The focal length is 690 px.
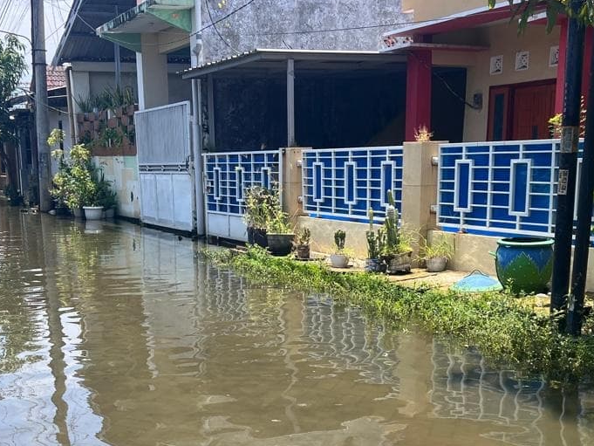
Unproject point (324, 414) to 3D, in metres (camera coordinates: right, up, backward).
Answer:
(0.18, -1.26, -4.56)

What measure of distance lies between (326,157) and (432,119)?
3997 millimetres

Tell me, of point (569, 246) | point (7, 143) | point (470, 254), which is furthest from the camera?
point (7, 143)

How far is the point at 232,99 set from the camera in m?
15.1

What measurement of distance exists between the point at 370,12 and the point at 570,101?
12.5 meters

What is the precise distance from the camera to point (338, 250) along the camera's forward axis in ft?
32.9

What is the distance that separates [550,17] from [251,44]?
1225 centimetres

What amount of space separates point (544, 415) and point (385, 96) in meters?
12.7

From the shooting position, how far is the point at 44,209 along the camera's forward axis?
21.5m

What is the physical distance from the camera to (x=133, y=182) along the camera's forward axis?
717 inches

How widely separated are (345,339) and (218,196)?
7.83m

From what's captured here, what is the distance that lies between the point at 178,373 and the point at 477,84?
379 inches

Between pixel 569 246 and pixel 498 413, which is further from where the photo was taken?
pixel 569 246

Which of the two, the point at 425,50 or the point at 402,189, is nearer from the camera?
the point at 402,189

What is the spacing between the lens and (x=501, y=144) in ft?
26.5

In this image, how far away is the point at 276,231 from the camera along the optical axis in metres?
11.2

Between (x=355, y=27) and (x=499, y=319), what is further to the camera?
(x=355, y=27)

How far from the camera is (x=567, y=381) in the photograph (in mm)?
5076

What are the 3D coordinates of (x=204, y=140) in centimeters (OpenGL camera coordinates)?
(-192, 171, -1418)

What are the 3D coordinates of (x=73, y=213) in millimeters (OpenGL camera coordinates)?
(-6764, 291, -20462)

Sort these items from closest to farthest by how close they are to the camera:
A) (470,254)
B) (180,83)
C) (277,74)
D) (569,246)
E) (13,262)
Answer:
1. (569,246)
2. (470,254)
3. (13,262)
4. (277,74)
5. (180,83)

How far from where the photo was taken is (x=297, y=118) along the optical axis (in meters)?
16.3

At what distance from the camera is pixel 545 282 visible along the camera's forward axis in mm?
7115
